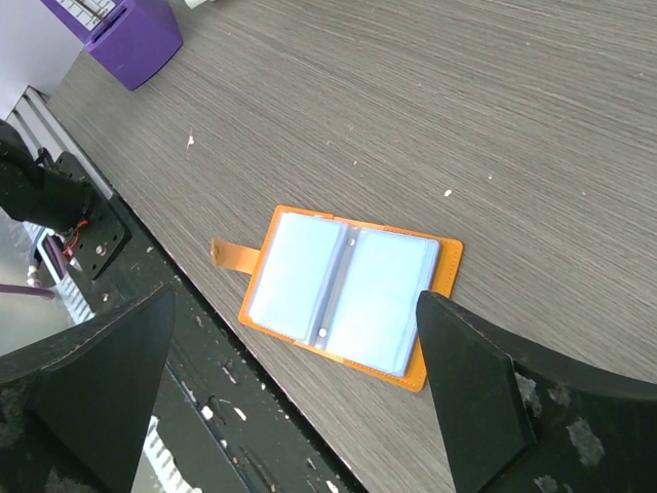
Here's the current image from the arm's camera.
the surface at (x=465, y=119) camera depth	0.328 m
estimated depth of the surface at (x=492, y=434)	0.094 m
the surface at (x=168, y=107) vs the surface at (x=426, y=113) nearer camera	the surface at (x=426, y=113)
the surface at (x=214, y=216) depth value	0.414 m
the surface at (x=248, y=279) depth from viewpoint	0.377 m
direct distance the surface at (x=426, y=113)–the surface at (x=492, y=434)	0.289 m
